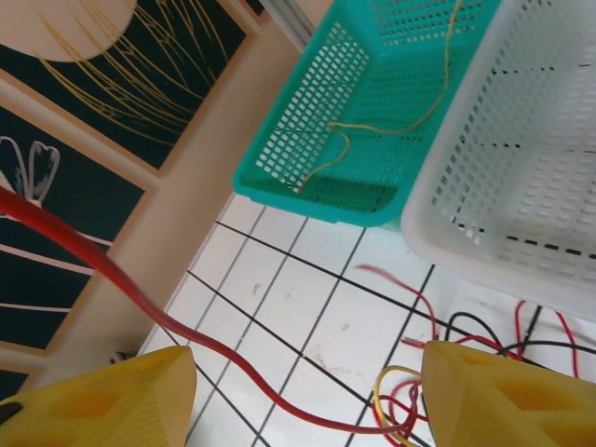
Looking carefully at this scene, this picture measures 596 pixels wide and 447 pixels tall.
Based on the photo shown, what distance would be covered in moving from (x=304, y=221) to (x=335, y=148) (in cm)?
11.9

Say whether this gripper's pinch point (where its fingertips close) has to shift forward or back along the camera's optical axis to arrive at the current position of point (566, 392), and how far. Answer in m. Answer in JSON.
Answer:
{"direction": "back", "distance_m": 0.029}

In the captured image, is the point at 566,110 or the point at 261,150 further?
the point at 261,150

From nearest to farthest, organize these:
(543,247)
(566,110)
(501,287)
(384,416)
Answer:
(501,287) < (543,247) < (384,416) < (566,110)

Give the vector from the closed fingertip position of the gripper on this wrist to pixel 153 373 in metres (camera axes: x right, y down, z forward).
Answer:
(-0.032, -0.004, -0.018)

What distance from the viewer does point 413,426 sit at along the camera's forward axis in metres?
0.32

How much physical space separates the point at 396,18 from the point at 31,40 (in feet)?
1.67

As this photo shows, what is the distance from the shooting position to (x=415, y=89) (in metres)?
0.50

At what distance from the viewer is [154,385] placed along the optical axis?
72 millimetres

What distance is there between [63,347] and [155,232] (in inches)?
9.57

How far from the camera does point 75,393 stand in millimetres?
70

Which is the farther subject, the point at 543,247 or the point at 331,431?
the point at 331,431

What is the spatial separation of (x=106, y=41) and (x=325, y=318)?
1.718 feet

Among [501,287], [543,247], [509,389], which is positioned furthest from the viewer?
[543,247]

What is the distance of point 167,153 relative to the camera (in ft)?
2.14

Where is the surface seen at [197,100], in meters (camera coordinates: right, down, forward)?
(-0.181, -0.231, 0.666)

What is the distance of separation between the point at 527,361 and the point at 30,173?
653 millimetres

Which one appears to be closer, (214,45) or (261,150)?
(261,150)

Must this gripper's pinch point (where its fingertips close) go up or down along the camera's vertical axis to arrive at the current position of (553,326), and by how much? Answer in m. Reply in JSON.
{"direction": "down", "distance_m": 0.045}

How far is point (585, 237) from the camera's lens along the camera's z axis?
0.30 meters

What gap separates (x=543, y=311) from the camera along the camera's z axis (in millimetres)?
300

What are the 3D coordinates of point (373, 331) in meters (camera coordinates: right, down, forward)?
(0.080, 0.109, 0.385)

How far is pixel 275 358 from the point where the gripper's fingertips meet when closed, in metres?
0.38

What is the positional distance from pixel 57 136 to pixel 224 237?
0.29 m

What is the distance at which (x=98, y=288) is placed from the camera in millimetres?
627

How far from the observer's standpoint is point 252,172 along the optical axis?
19.41 inches

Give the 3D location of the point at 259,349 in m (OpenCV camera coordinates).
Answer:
(-0.049, 0.156, 0.469)
